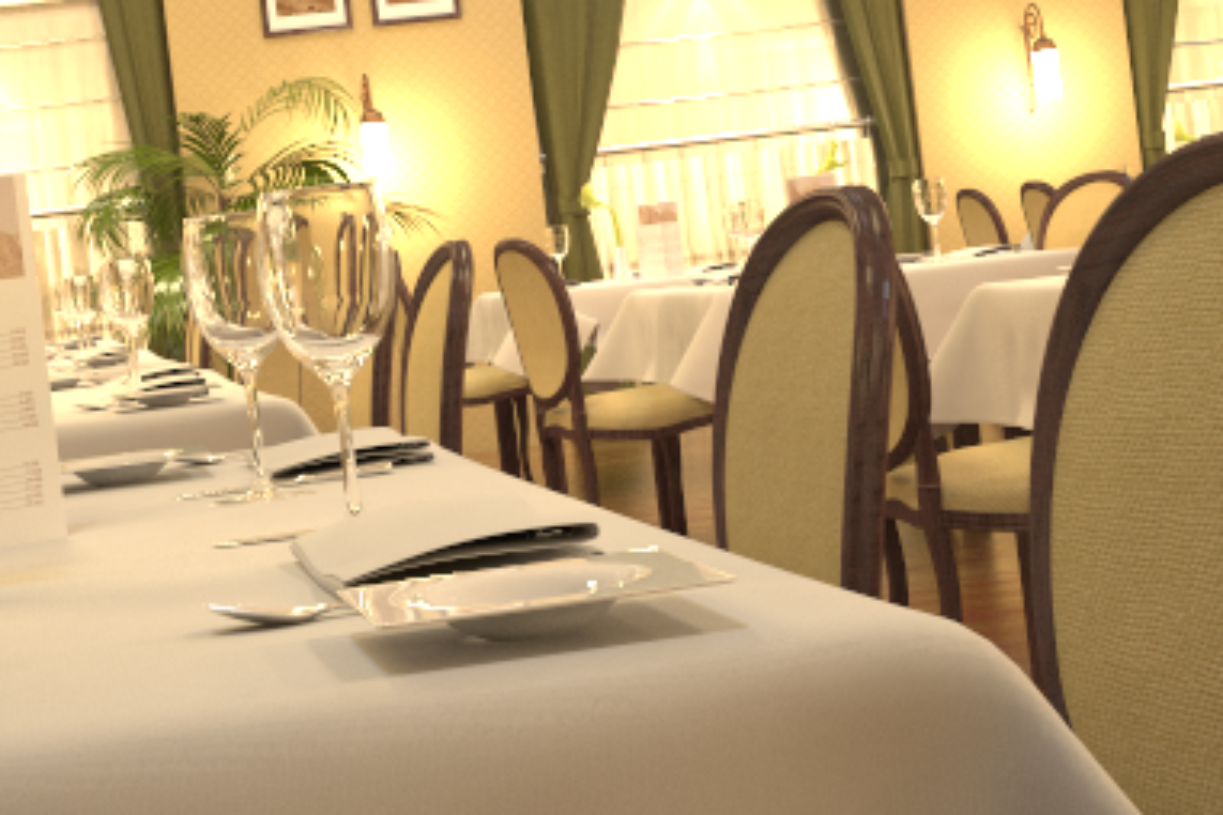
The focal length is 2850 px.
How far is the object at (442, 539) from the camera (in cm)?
162.2
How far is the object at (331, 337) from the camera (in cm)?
180.8
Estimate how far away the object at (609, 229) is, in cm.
1060.4
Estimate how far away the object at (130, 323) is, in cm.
471.8
